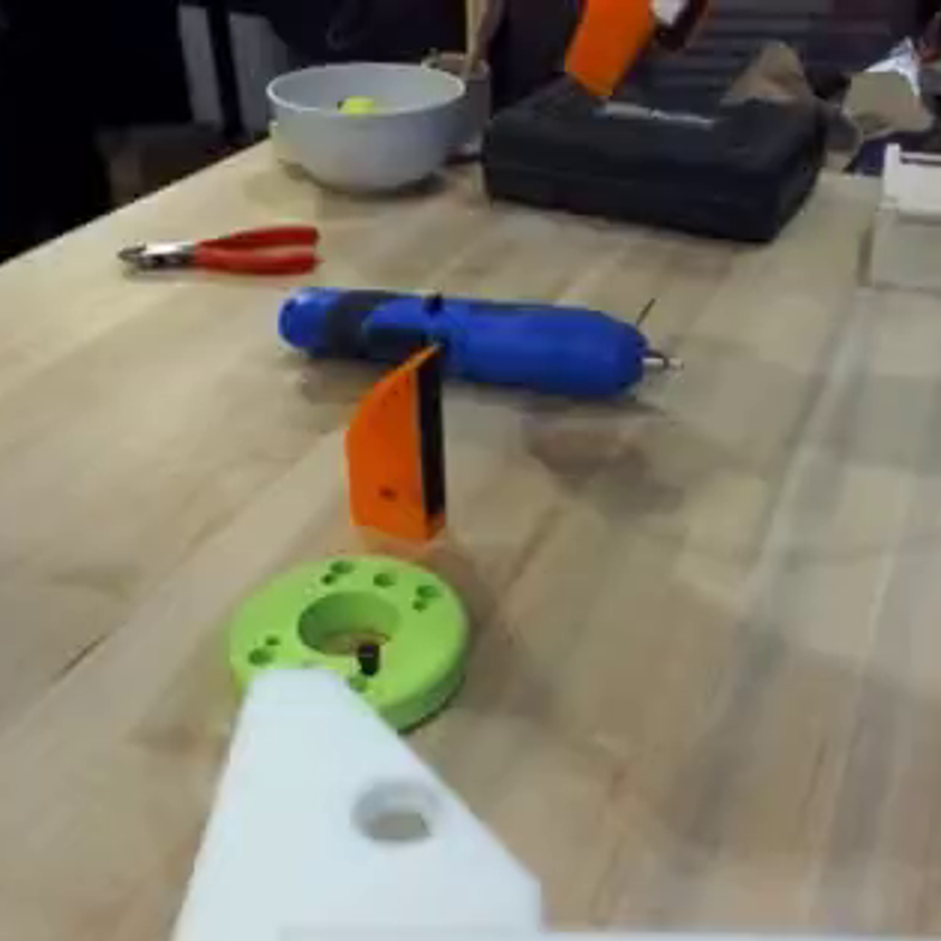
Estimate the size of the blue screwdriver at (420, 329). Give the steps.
Physical span ≈ 21.0 cm
Edge pixels: (283, 310), (655, 364)
Span in pixels = √((655 − 283)² + (364 − 310)²) = 376 px
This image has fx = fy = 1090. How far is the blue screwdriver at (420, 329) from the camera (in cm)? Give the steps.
Distance = focal length × physical span / span in pixels = 1090 × 21.0 / 376 = 60.9 cm
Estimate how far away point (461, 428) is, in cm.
56.6
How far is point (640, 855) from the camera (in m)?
0.348
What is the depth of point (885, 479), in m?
0.533
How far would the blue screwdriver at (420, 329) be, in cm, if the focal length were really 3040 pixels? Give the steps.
Distance = focal length × physical span / span in pixels = 3040 × 21.0 / 376 = 169.8 cm
